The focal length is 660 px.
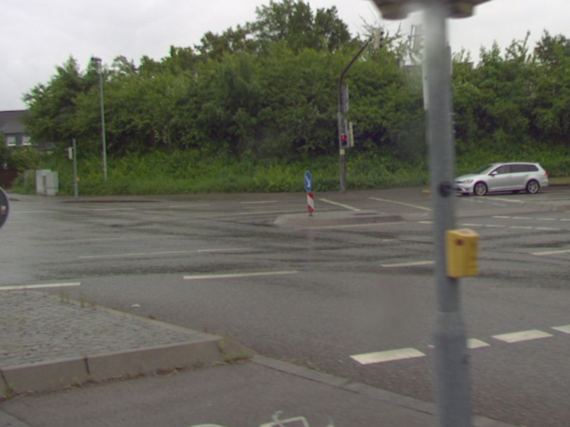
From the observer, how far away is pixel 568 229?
1454 centimetres

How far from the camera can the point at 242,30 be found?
164ft

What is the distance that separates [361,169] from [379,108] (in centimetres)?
466

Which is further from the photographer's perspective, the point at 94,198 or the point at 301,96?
the point at 301,96

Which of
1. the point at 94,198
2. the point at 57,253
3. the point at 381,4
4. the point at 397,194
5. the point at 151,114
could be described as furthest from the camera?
the point at 151,114

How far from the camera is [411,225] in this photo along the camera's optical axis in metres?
16.6

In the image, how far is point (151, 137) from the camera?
144 ft

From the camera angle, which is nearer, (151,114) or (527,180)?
(527,180)

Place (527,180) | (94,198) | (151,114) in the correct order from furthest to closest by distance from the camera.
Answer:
(151,114)
(94,198)
(527,180)

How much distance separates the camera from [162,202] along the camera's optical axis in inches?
1271

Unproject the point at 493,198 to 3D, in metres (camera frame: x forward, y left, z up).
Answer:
(26.47, -8.55, 0.58)

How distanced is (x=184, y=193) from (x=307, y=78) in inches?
378

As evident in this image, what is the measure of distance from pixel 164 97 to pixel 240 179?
10664 mm

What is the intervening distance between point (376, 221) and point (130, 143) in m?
29.5

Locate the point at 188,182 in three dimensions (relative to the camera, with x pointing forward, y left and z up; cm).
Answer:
(3854, 538, 173)

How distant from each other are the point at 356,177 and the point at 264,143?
6.80 metres

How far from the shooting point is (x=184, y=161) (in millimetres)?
41002

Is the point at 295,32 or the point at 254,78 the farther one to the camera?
the point at 295,32

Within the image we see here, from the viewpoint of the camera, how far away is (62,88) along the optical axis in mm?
49151

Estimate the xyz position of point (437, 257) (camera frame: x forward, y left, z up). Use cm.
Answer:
(1122, -261, -73)

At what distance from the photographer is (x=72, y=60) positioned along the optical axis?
51.0 m

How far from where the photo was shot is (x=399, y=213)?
20.9 metres

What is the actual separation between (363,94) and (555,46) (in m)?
13.4
